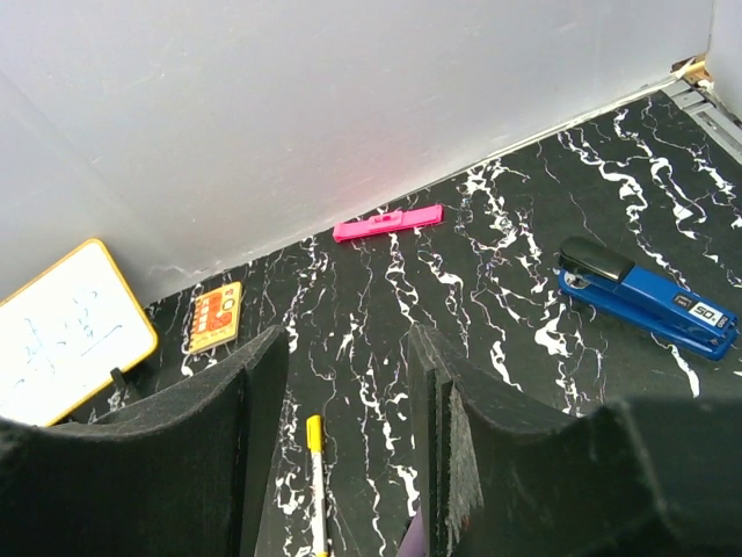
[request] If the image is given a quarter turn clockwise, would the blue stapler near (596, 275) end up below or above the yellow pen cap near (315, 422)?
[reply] Below
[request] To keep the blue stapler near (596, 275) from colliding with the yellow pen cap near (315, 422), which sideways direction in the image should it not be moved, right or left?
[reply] Left
